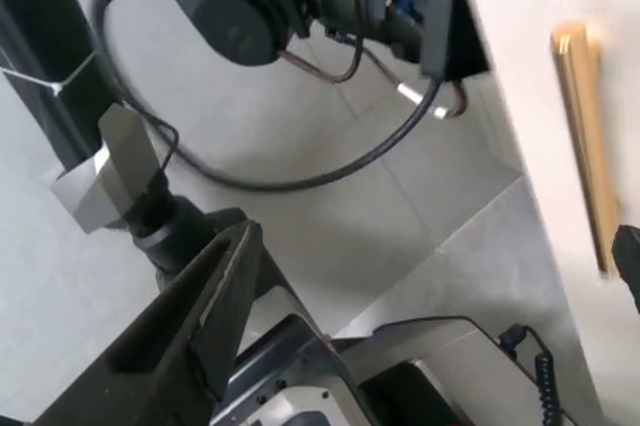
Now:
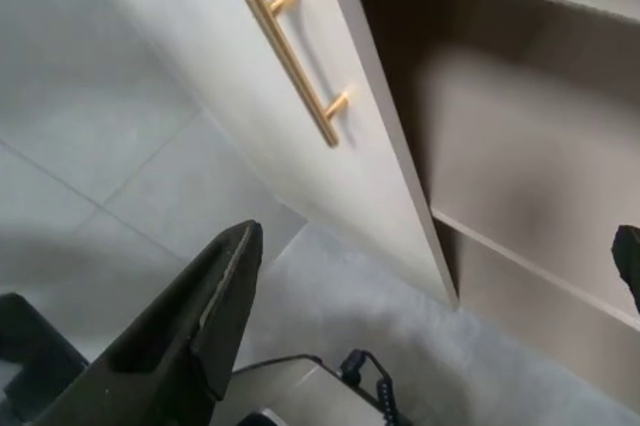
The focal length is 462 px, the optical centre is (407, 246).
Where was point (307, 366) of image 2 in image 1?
[466, 327]
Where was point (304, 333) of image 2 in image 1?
[462, 308]
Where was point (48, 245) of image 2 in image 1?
[264, 176]
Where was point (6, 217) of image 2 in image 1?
[240, 145]
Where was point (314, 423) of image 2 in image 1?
[463, 384]
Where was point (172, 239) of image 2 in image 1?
[358, 193]
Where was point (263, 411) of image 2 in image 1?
[416, 361]
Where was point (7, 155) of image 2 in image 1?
[251, 90]
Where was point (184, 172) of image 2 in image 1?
[379, 129]
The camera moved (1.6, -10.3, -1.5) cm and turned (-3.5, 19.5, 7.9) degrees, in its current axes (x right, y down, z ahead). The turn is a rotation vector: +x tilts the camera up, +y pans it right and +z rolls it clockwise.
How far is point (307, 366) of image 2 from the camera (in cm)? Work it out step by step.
Match in image 1: (466, 327)
Lens distortion: small
Corrected for the turn = (466, 327) rotated by (3.5, -19.5, -7.9) degrees = (316, 301)
Shift in y = 301 - 366 = -65 px
Pixels from centre = 301 - 246 = 55 px
Depth = (focal length · move down - pixels from centre · move ahead) / shift = (462 · (-10.3) - 55 · (-1.5)) / (-65) = (-4758.6 - (-82.5)) / (-65) = -4676.1 / (-65) = 71.9 cm
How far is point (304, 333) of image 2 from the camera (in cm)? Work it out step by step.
Match in image 1: (462, 308)
Lens distortion: small
Corrected for the turn = (462, 308) rotated by (3.5, -19.5, -7.9) degrees = (310, 283)
Shift in y = 283 - 333 = -50 px
Pixels from centre = 283 - 246 = 37 px
Depth = (focal length · move down - pixels from centre · move ahead) / shift = (462 · (-10.3) - 37 · (-1.5)) / (-50) = (-4758.6 - (-55.5)) / (-50) = -4703.1 / (-50) = 94.1 cm
